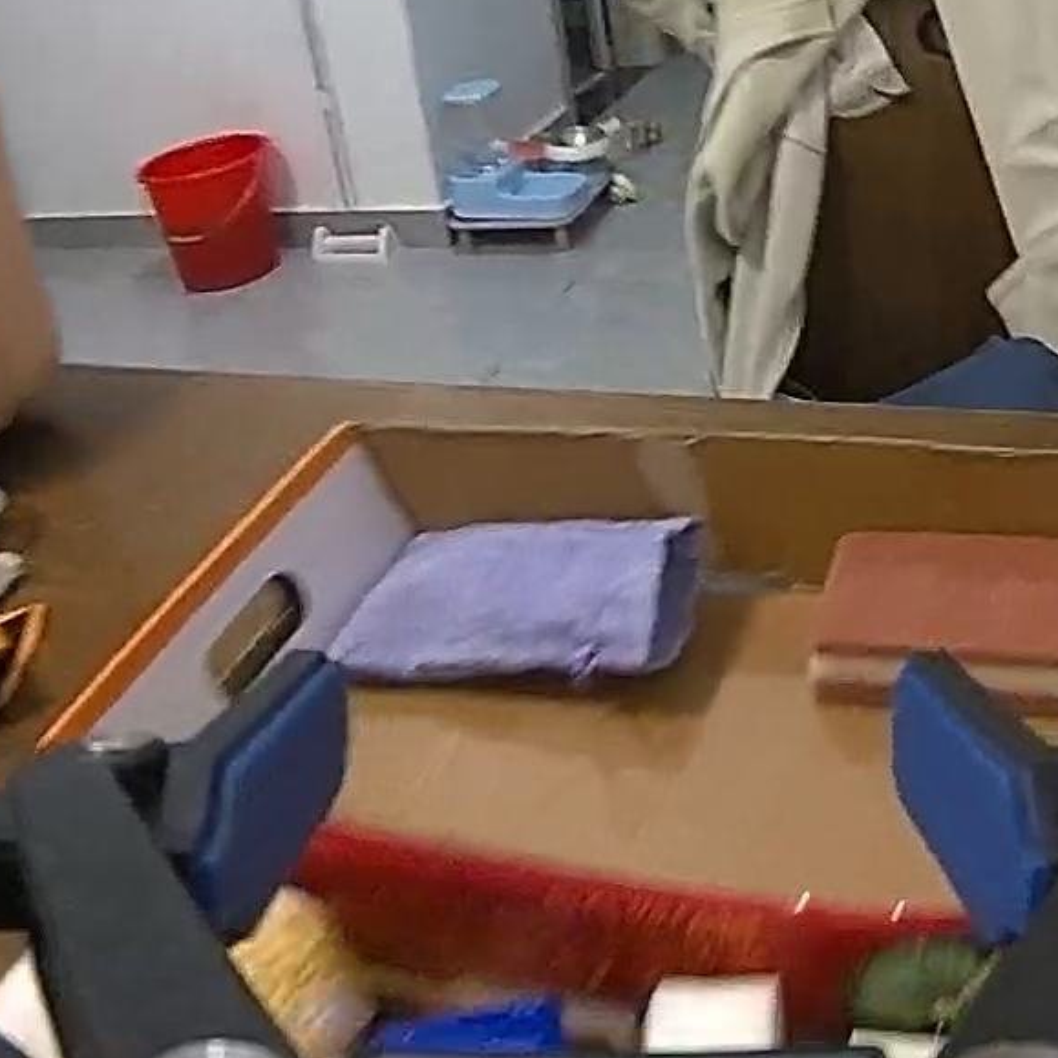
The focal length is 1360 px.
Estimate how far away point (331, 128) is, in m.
3.066
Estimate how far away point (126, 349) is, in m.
2.833
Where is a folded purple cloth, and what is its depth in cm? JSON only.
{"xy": [521, 596], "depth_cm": 51.1}
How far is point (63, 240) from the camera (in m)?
3.476
